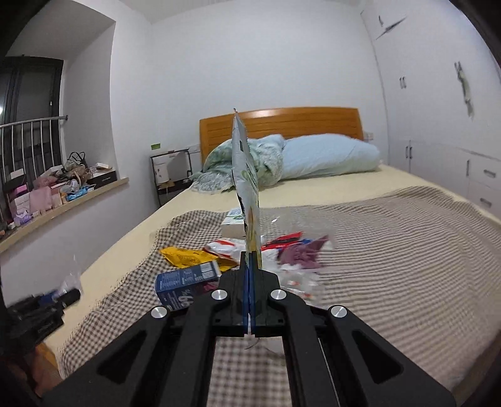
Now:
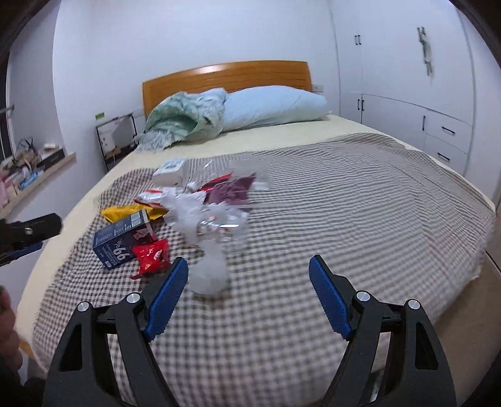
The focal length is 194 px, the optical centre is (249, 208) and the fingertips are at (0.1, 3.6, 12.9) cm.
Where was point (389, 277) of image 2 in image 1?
[438, 336]
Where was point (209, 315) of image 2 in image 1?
[279, 371]
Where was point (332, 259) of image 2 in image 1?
[393, 321]
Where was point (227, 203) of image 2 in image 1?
[302, 265]
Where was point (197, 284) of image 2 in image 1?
[273, 345]
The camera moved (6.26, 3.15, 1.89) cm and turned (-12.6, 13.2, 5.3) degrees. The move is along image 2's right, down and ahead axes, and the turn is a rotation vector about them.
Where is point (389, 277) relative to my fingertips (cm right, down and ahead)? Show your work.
In image 1: (438, 336)
Lens distortion: too large to triangulate
Depth ≈ 22.5 cm
Right of the camera ≈ 21.4 cm
Down from the camera ≈ 10.7 cm
Offset = (right, down, depth) - fingertips = (21.4, 10.7, 22.5) - (0.1, 3.6, 12.9) = (21.3, 7.1, 9.6) cm
Is that point where the fingertips would close? no
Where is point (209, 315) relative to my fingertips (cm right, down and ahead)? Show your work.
In image 1: (279, 371)
Lens distortion: too large to triangulate
Depth ≈ 21.8 cm
Right of the camera ≈ -5.2 cm
Down from the camera ≈ 13.9 cm
Offset = (right, down, depth) - fingertips = (-5.2, 13.9, 21.8) - (0.1, 3.6, 12.9) = (-5.3, 10.3, 8.9) cm
Is that point where the fingertips would close? no
